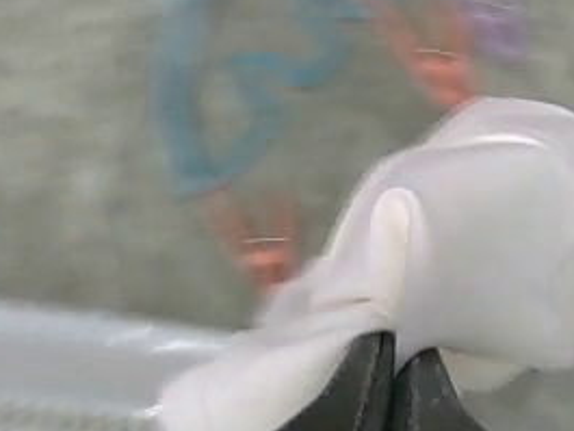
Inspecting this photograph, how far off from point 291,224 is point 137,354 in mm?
126

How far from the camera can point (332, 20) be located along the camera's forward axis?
0.462 metres

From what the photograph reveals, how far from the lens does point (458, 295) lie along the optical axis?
14.0cm

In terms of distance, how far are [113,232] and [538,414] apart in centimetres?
23.8

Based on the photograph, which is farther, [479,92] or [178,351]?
[479,92]

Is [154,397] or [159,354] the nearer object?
[159,354]

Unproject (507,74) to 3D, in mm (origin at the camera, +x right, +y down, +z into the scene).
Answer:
(119, -76, 446)

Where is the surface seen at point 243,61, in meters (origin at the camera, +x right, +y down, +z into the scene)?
(-0.021, -0.081, 0.464)

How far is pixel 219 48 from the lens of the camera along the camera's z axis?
466 millimetres

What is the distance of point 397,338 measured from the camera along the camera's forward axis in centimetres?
13.7

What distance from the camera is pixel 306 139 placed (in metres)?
0.454

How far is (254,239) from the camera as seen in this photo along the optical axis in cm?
44.9

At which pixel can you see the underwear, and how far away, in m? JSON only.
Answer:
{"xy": [505, 239], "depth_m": 0.141}

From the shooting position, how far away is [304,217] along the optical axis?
17.63 inches

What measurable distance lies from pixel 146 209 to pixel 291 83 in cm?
10.0

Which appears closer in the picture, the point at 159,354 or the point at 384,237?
the point at 384,237

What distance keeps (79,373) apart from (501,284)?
0.305 m

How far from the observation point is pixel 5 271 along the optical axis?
461 mm
